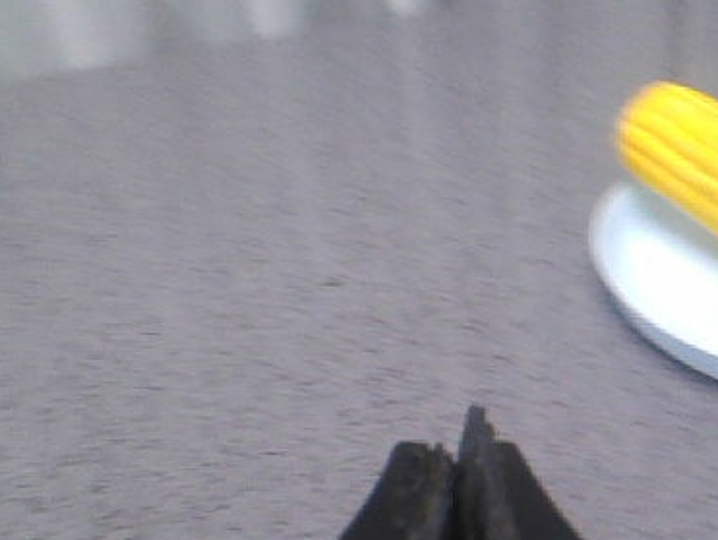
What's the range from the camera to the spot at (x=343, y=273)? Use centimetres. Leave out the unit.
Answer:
44.2
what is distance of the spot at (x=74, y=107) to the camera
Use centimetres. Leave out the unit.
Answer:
65.3
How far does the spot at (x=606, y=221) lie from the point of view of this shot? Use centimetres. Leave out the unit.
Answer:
41.5
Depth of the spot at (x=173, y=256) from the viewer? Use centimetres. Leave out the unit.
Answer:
47.5
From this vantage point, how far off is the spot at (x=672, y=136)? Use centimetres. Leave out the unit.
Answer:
39.9
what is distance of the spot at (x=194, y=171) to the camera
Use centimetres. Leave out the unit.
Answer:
55.1
